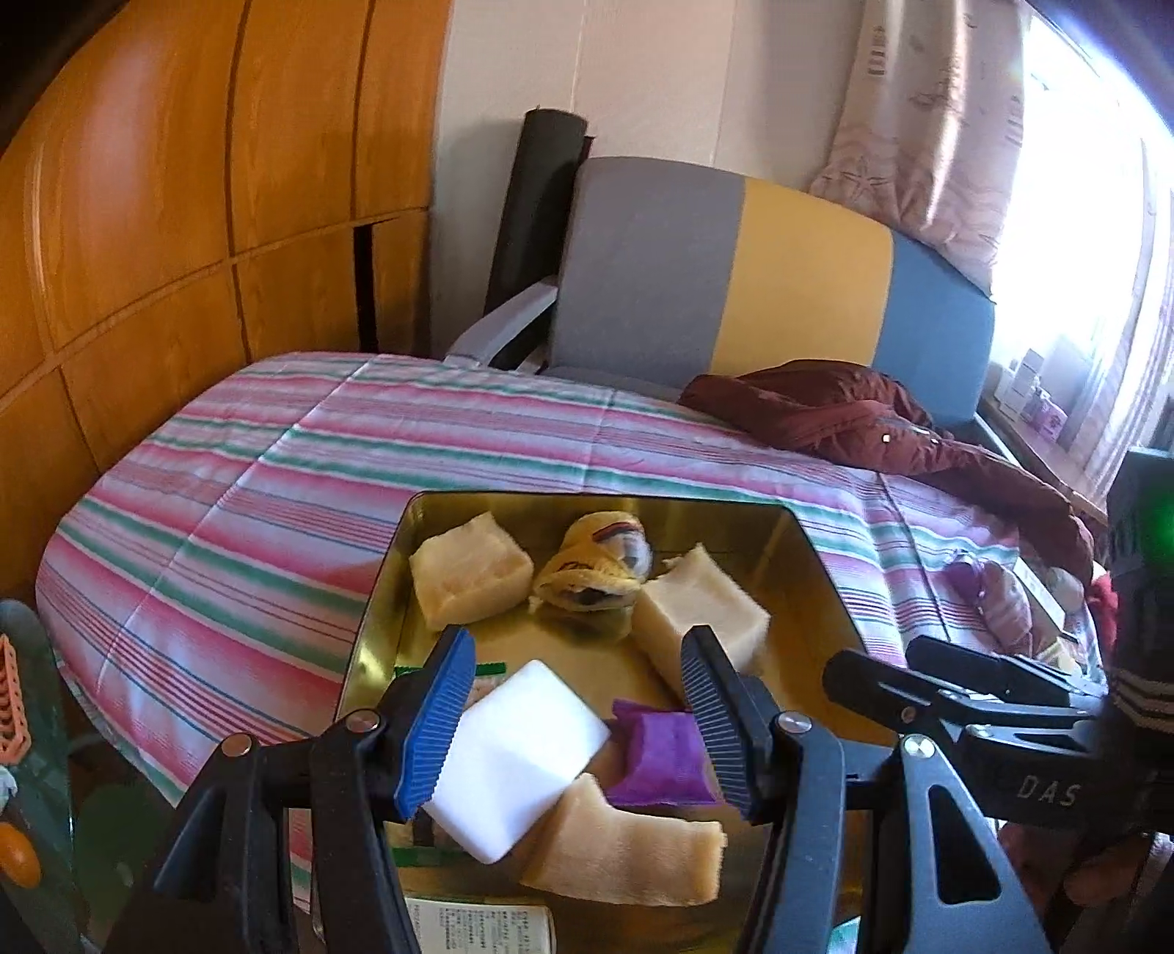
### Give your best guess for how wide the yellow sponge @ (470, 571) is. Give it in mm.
71 millimetres

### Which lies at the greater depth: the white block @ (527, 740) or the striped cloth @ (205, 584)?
The striped cloth

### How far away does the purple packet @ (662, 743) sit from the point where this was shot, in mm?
196 millimetres

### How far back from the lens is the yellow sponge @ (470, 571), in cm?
26.6 centimetres

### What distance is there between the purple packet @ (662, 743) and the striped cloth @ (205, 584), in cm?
33.5 centimetres

